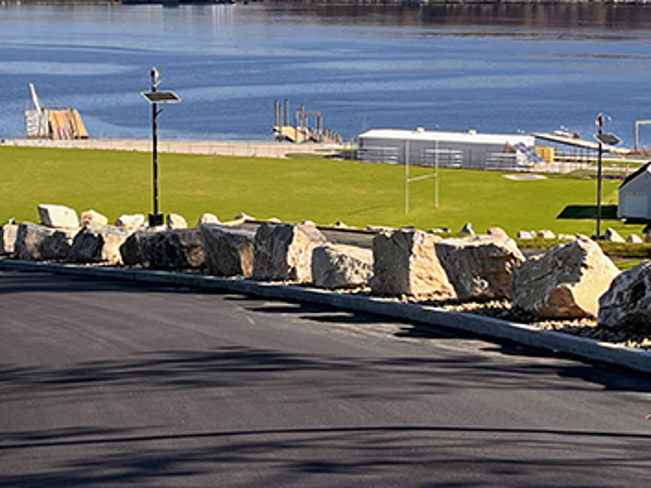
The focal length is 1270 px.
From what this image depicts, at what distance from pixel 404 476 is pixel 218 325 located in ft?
23.6

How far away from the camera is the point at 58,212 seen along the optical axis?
33949 mm

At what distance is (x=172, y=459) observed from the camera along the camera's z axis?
8.50 metres

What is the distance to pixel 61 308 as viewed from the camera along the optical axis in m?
17.2

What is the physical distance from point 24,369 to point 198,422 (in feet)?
11.6

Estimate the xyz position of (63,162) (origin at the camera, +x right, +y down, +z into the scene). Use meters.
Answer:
(-12.41, -3.85, 59.92)

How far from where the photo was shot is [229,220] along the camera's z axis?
44.1 m

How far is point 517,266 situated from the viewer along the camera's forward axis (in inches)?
573

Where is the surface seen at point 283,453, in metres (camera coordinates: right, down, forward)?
(-0.28, 1.40, 8.53)

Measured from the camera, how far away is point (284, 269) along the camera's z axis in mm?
18262

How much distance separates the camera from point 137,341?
13819 millimetres

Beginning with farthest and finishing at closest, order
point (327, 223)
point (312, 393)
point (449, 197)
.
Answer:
point (449, 197) → point (327, 223) → point (312, 393)

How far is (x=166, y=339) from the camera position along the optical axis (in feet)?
45.4

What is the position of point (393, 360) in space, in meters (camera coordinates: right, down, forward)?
(0.65, 1.10, 12.11)

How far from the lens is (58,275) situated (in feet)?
77.4

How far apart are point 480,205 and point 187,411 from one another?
150ft

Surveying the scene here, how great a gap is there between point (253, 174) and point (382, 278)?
42873mm

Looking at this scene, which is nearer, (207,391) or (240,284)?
(207,391)

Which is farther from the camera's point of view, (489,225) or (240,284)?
(489,225)

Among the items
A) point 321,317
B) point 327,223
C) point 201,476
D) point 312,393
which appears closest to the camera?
point 201,476

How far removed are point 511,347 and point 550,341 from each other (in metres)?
0.49

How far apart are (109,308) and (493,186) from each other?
46155mm

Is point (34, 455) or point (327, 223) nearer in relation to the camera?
point (34, 455)
